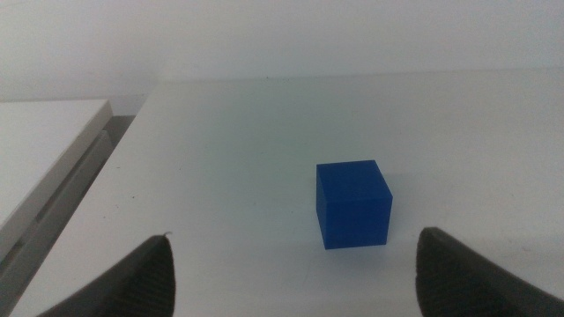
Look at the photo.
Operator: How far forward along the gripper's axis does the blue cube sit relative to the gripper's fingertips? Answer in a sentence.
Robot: Moving straight along its axis, the tool tip reaches the level of the blue cube after 0.159 m.
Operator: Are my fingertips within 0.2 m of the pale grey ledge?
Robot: no
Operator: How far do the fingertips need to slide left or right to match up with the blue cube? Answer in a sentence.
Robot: To line the gripper up with the blue cube, it needs to move 0.048 m to the right.
